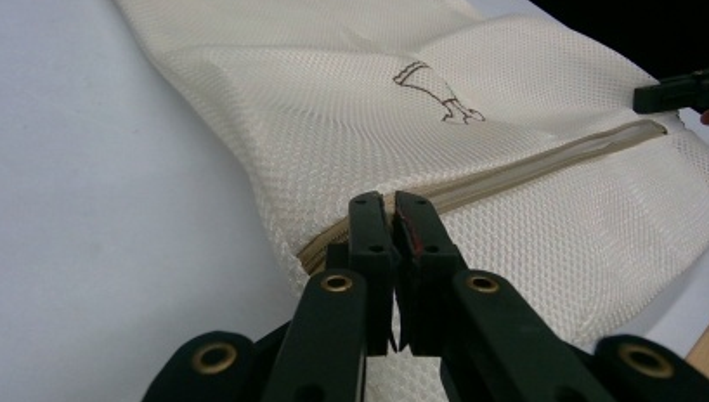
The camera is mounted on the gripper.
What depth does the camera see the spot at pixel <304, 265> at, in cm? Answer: 13.0 centimetres
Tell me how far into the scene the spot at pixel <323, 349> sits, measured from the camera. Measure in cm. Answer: 5.6 centimetres
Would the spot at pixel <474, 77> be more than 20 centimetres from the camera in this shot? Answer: yep
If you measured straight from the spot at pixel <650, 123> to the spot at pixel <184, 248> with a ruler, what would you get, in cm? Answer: 37.6 centimetres
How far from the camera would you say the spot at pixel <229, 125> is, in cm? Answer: 19.6 centimetres
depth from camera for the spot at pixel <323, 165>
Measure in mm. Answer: 175 millimetres
